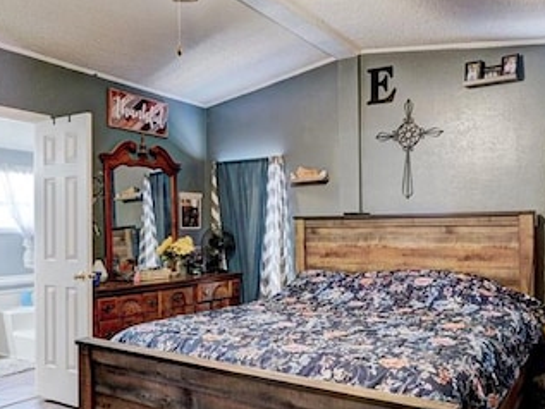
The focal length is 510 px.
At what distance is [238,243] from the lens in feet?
17.2

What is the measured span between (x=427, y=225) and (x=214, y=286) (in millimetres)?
2055

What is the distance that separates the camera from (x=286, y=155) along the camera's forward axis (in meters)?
5.06

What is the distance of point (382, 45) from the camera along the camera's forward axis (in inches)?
170

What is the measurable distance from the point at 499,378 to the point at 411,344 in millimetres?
455

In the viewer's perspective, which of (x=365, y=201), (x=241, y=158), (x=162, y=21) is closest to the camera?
(x=162, y=21)

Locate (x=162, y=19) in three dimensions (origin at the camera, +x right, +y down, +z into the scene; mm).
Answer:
(-730, -1259, 3766)

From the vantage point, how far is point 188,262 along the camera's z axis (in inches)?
195

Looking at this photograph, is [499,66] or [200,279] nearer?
[499,66]

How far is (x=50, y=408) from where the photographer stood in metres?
3.89

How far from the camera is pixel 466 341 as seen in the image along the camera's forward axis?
7.61 feet

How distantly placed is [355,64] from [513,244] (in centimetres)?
207

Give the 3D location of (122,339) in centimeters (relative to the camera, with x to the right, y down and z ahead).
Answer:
(-79, 73, 284)

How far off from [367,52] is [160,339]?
3.07 meters

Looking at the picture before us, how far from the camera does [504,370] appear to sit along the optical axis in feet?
7.78

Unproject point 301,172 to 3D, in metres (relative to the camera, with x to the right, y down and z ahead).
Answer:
(0.29, -0.29, 4.82)

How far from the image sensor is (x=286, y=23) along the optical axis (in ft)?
12.5

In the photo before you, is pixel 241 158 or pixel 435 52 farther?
pixel 241 158

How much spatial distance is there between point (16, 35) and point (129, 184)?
141cm

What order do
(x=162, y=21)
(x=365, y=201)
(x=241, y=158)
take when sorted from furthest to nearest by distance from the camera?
(x=241, y=158) → (x=365, y=201) → (x=162, y=21)

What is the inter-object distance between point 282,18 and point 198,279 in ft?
7.65

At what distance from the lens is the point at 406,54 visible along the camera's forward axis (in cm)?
436

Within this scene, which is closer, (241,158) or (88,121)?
(88,121)
